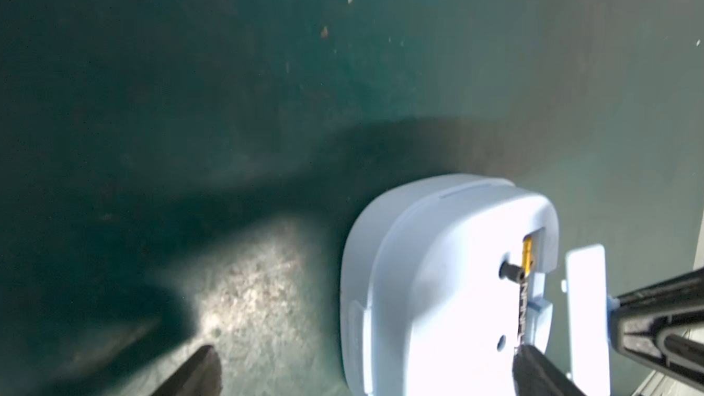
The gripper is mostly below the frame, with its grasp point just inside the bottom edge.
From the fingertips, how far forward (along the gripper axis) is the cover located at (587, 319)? 34 millimeters.
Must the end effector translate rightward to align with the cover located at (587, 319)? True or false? True.
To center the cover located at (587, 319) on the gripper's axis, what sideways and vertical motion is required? Right by 84 millimeters / down by 20 millimeters.
